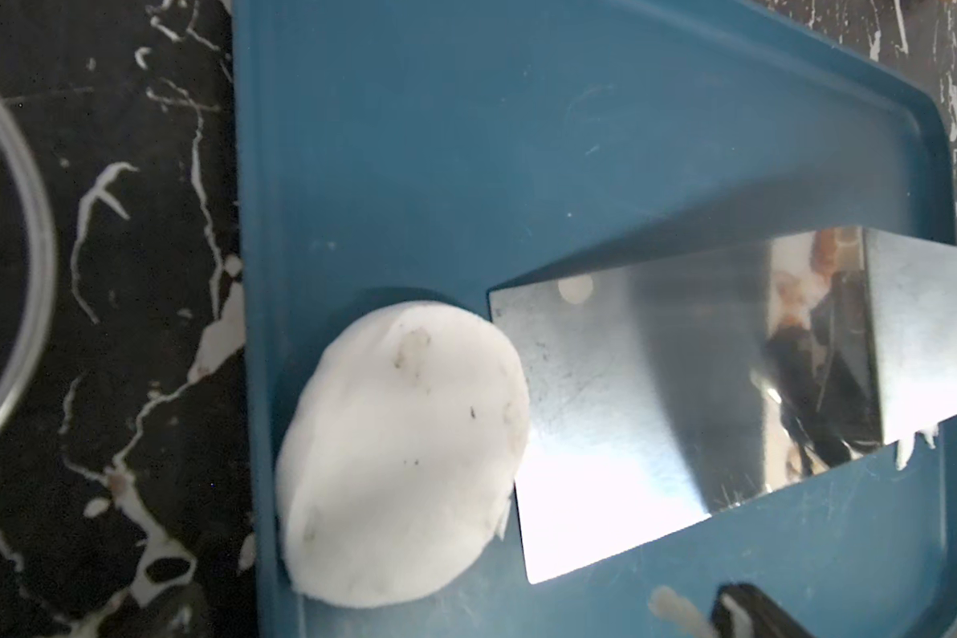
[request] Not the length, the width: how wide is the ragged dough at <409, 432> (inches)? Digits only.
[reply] 2.0
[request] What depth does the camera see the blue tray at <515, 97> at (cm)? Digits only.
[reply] 14.2
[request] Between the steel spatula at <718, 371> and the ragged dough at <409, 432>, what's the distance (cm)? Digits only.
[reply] 10.8
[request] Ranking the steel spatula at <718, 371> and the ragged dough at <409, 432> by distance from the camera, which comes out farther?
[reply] steel spatula
